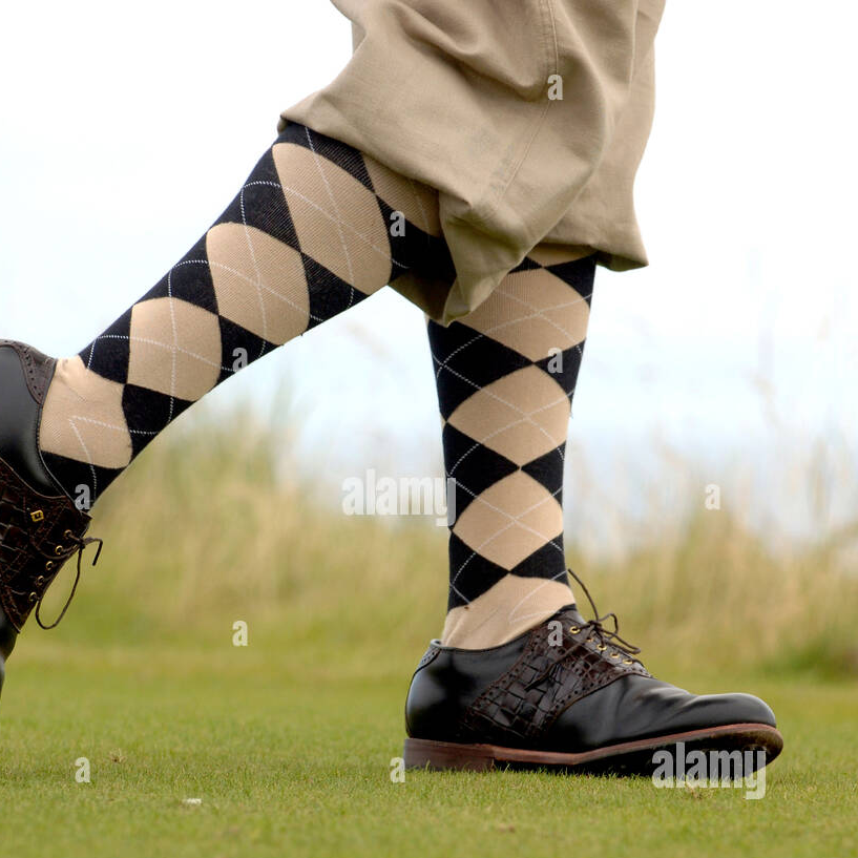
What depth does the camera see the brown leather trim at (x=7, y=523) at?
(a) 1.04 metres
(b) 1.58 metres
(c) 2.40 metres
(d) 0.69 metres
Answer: b
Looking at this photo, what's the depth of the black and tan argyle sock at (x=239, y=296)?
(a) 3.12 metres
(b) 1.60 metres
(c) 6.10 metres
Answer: b
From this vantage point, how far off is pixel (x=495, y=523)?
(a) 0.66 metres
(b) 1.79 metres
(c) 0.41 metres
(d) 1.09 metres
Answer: b
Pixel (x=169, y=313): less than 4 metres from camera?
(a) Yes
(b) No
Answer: a
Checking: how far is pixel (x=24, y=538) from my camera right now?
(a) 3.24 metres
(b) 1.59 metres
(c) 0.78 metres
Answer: b
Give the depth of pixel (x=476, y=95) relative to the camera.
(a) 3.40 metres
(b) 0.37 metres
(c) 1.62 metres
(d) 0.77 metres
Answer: c
